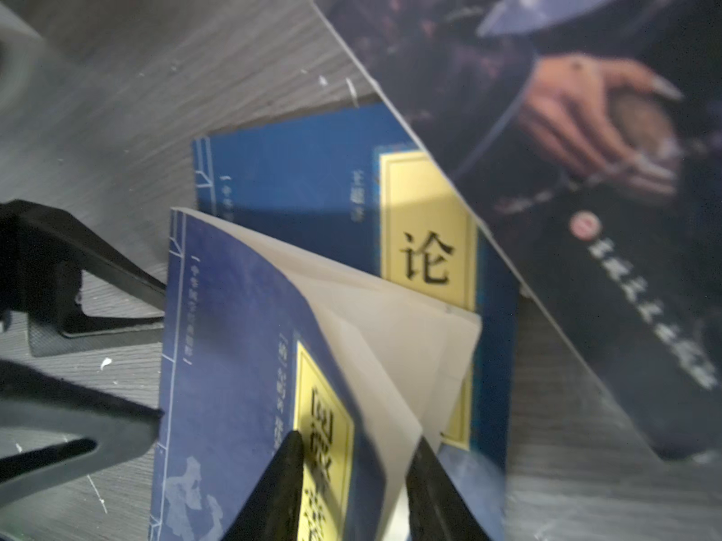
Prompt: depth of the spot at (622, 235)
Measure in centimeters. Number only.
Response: 6.8

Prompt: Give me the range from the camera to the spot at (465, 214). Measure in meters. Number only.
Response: 0.091

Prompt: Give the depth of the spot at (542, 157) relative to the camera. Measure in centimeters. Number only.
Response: 7.2

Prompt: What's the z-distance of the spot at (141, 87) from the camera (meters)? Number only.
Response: 0.149

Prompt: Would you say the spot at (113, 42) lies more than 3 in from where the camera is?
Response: yep

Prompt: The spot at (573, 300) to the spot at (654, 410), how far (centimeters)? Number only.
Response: 2.8

